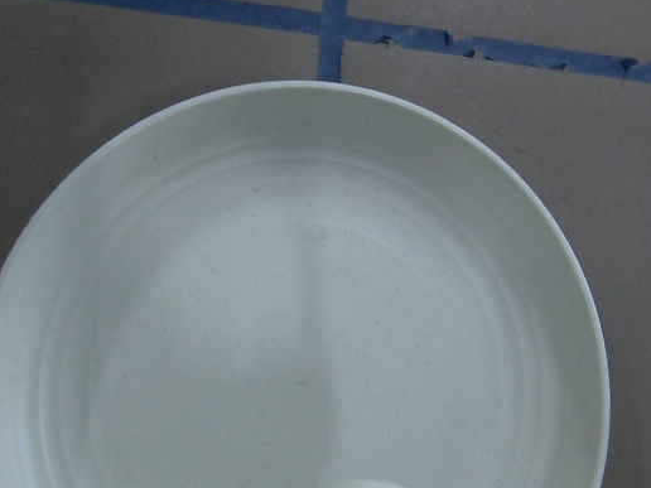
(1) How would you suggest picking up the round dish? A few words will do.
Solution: Grip it gently by the rim.
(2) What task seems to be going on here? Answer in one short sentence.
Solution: The camera seems to be positioned over a dish, perhaps to pick it up or place something in it, but the exact task isn't clear.
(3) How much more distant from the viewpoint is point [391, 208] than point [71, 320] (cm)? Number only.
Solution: 2.9
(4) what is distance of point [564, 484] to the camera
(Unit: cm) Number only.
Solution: 19.8
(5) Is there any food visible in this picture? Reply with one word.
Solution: No
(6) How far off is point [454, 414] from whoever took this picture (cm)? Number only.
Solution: 21.0
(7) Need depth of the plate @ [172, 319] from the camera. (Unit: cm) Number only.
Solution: 20.2
